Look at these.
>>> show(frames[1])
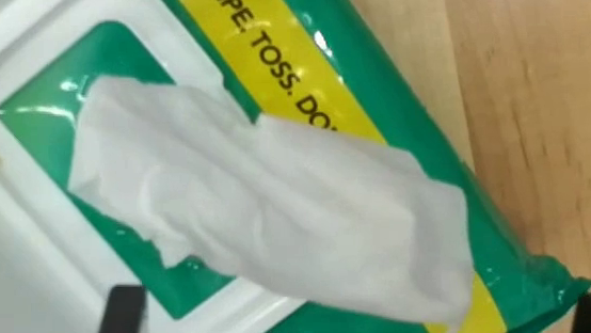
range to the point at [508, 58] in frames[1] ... 278 mm.
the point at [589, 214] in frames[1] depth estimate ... 287 mm.
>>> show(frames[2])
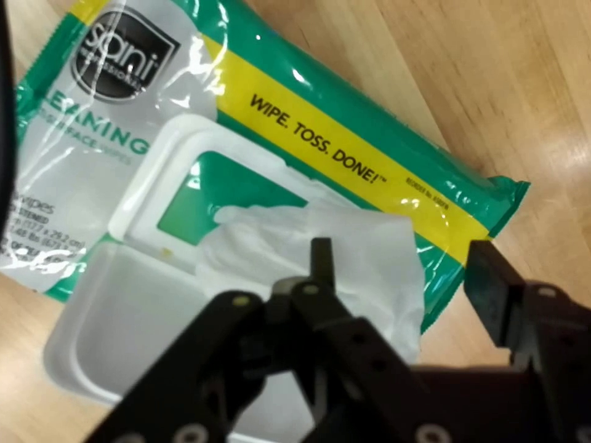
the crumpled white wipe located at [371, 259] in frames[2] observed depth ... 167 mm.
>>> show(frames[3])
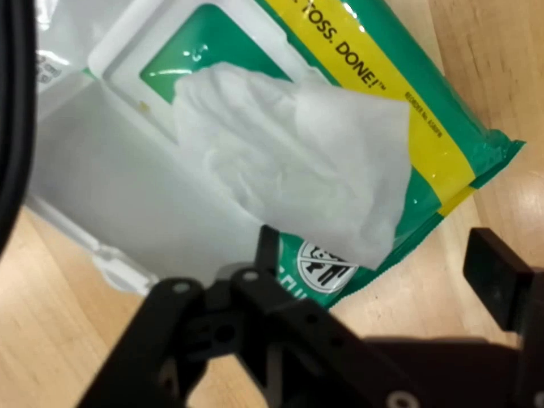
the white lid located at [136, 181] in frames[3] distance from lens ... 158 mm.
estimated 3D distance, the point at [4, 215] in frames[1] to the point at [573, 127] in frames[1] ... 193 mm.
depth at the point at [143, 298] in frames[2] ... 181 mm.
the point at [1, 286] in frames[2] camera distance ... 242 mm.
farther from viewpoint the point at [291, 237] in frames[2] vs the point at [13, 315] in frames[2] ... The point at [13, 315] in frames[2].
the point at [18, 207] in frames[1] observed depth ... 204 mm.
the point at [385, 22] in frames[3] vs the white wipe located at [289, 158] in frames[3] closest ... The white wipe located at [289, 158] in frames[3].
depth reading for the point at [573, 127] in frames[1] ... 284 mm.
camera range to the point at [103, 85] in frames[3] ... 165 mm.
